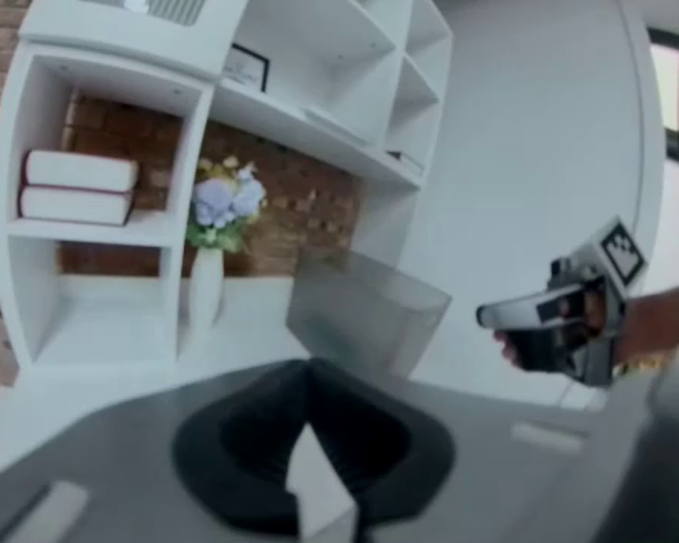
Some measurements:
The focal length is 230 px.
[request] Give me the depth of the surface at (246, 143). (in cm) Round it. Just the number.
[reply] 57
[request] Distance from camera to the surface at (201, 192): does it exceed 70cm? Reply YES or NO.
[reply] NO
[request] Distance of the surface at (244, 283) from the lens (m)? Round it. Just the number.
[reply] 0.67
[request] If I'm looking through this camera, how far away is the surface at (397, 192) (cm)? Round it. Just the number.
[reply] 82
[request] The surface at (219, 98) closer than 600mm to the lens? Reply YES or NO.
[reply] YES
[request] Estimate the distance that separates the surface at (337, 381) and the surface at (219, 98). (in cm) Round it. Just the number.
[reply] 45
